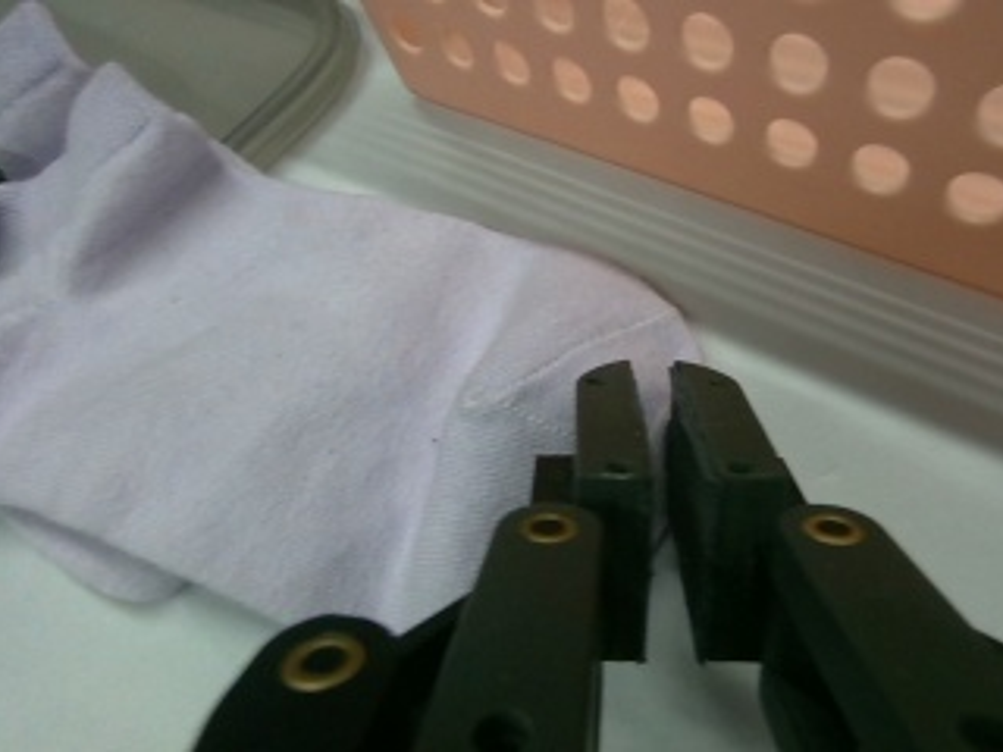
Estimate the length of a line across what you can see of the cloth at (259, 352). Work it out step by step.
Real size ≈ 8.3 cm
Endpoints: (145, 600), (331, 196)
Apparent size = √((331 − 145)² + (600 − 196)²) = 445 px
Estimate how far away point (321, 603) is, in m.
0.094
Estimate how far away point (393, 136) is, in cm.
16.7
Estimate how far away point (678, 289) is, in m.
0.131
